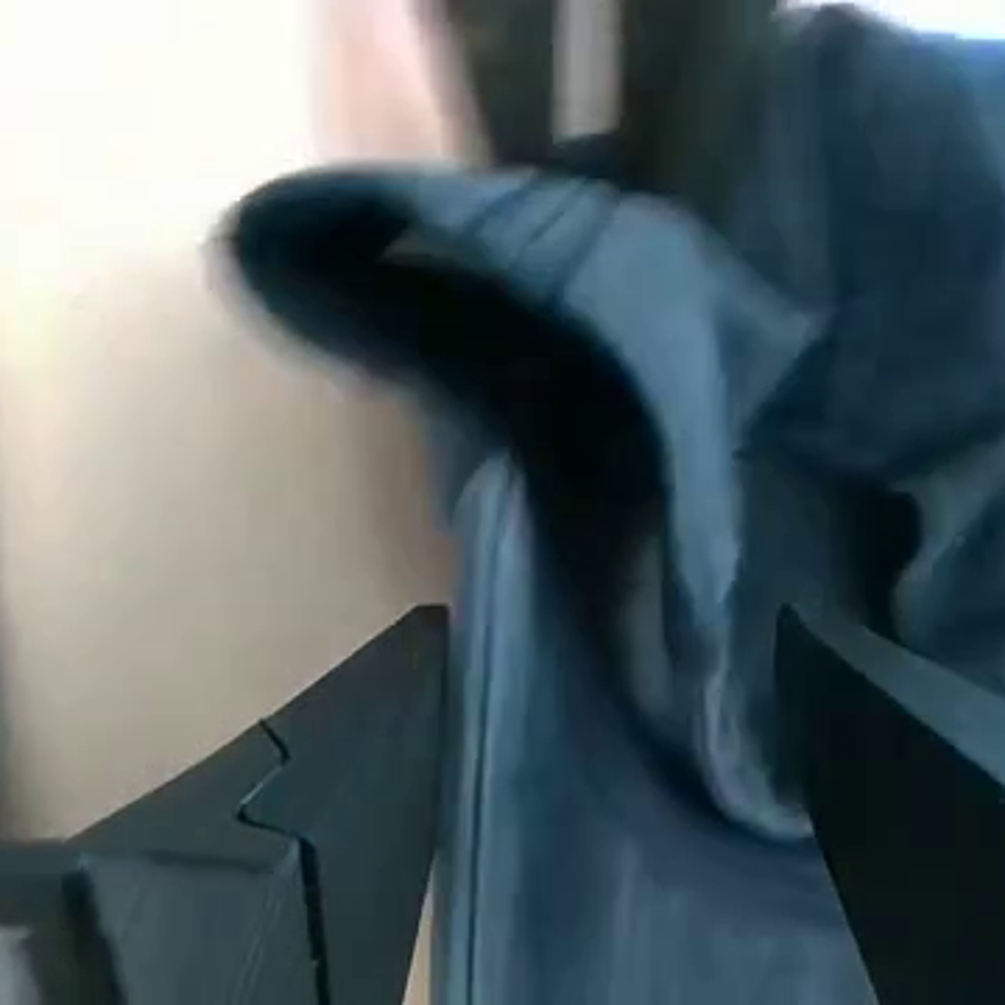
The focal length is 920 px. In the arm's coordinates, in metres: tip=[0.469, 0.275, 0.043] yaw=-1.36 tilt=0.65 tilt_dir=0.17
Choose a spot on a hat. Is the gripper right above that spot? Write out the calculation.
Hat: pixel (596, 643)
Going straight down, the gripper lands at: (618, 676)
Offset right in the picture: about -0.004 m
Offset up in the picture: about 0.005 m
Picture right, in the arm's axes = (cos(yaw), sin(yaw)) = (cos(-1.36), sin(-1.36)) = (0.209, -0.978)
Picture up, in the arm's axes = (-sin(yaw), cos(yaw)) = (0.978, 0.209)
Move = offset right * picture right + offset up * picture up = -0.004 * (0.209, -0.978) + 0.005 * (0.978, 0.209) = (0.004, 0.005) m
New position = tip + move = (0.469, 0.275) + (0.004, 0.005) = (0.473, 0.280) m
Distance to move = sqrt(0.004^2 + 0.005^2) = 0.006 m
Lined up (within 0.02 m)? 0.006 < 0.02, so yes
